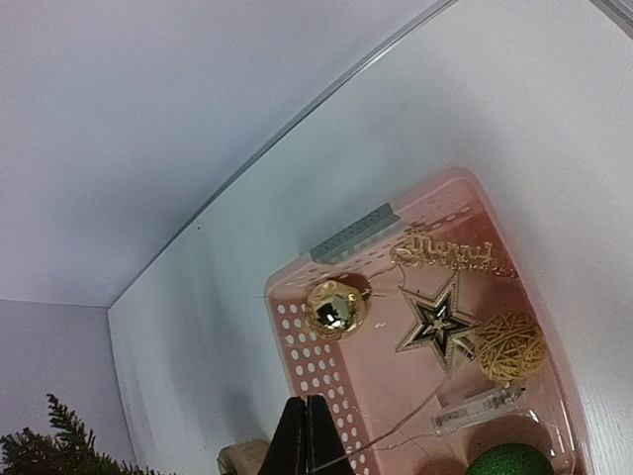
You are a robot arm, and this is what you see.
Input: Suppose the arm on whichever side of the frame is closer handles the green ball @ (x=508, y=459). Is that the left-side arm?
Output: No
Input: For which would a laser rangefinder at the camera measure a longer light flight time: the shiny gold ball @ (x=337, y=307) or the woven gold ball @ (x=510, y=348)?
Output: The shiny gold ball
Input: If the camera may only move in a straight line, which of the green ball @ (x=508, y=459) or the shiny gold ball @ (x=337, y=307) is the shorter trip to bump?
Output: The green ball
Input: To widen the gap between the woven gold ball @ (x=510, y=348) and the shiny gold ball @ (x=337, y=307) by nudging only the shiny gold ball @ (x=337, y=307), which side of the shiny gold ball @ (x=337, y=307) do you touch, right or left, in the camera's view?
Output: Right
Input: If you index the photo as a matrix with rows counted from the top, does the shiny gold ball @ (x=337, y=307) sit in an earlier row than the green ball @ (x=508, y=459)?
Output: Yes
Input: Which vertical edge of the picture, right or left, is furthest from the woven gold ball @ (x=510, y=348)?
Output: Left
